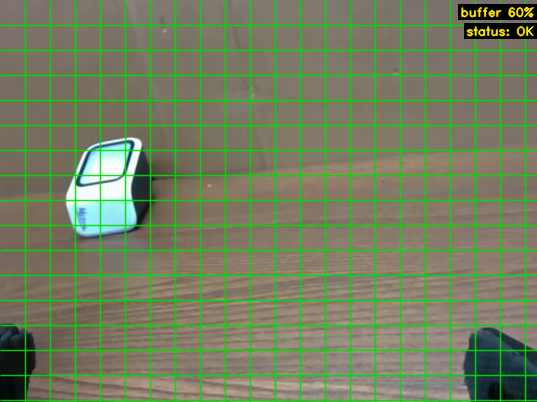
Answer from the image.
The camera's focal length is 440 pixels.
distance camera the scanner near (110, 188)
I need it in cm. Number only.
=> 55.1
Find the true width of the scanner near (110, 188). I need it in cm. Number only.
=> 11.7
